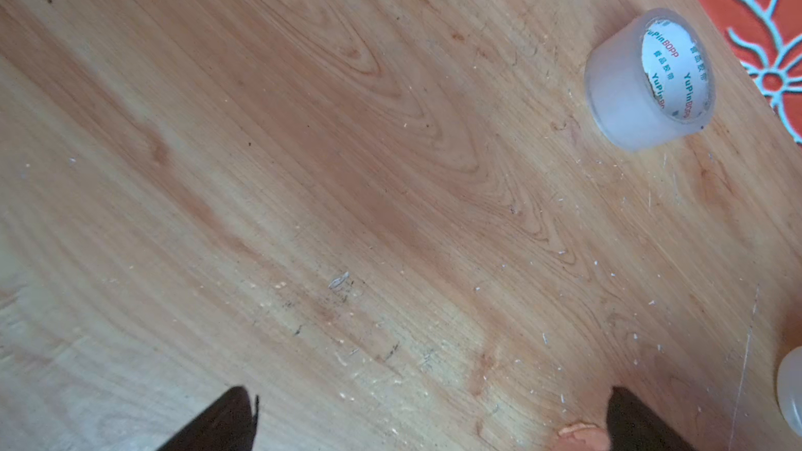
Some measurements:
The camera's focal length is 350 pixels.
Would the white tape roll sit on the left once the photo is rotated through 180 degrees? yes
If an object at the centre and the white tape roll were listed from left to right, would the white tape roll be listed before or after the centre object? after
